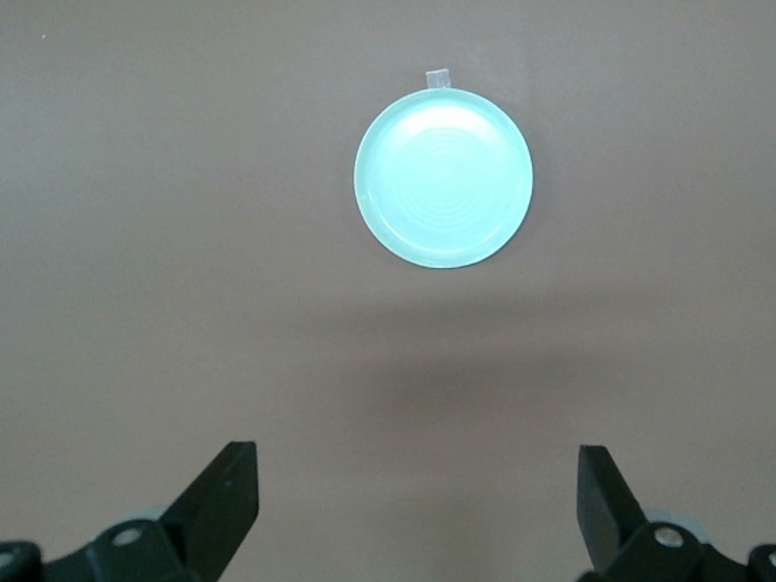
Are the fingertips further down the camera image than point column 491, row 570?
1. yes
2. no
2
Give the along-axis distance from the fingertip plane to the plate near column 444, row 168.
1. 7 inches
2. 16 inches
2
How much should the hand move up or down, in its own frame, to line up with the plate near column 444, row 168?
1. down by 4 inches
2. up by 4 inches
2
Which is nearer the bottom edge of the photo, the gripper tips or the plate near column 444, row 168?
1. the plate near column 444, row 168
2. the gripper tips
2
